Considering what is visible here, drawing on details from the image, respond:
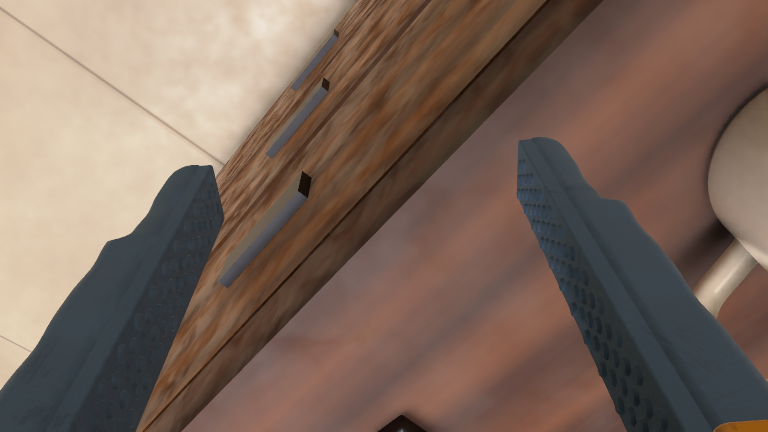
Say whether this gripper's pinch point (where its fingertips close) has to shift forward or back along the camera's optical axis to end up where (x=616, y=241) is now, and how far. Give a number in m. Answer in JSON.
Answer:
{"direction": "back", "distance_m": 0.054}

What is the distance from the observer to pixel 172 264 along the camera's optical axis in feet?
0.422

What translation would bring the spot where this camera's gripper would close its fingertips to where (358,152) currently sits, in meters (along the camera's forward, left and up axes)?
(0.188, 0.010, 0.027)

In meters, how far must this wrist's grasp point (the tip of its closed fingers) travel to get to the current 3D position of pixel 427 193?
0.068

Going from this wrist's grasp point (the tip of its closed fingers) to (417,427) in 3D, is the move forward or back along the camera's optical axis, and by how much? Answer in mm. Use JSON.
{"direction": "forward", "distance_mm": 120}

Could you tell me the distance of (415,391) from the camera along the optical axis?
0.281 meters

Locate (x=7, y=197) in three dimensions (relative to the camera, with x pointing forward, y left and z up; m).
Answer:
(1.093, 0.666, 0.033)

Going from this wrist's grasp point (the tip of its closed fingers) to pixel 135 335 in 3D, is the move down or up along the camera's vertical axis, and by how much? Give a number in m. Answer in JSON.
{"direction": "down", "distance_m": 0.031}

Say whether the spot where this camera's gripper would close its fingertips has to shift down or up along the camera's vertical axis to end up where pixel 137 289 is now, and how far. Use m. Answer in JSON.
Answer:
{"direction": "down", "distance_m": 0.023}

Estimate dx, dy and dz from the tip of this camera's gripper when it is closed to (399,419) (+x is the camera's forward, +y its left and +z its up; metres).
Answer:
(0.117, -0.012, -0.103)

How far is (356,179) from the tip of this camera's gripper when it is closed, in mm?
159

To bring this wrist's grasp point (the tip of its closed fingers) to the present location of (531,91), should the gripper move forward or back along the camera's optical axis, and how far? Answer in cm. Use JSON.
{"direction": "forward", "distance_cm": 4.7}

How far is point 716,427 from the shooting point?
0.249 feet

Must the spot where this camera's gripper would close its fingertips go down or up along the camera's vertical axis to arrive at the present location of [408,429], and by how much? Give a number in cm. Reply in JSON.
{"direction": "down", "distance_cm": 10.7}

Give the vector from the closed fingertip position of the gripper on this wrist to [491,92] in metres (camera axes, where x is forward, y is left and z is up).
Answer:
(0.063, -0.045, 0.036)

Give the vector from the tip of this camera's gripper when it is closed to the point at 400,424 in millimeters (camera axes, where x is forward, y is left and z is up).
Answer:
(114, -12, -105)

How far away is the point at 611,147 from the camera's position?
225 mm
